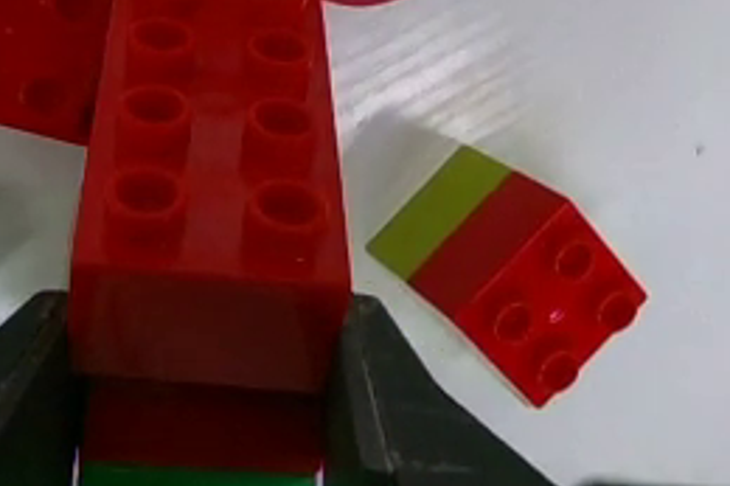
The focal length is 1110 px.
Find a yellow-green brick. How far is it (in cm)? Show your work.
Location: (473, 175)
Edges: (385, 263), (487, 158)
Size in the image = sqrt((487 - 385)**2 + (263 - 158)**2) = 146 px
Actual size ~ 3.0 cm
Depth = focal length * actual size / size in the image = 1110 * 3.0 / 146 = 22.8 cm
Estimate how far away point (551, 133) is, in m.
0.24
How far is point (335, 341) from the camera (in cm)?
12.6
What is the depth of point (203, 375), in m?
0.13
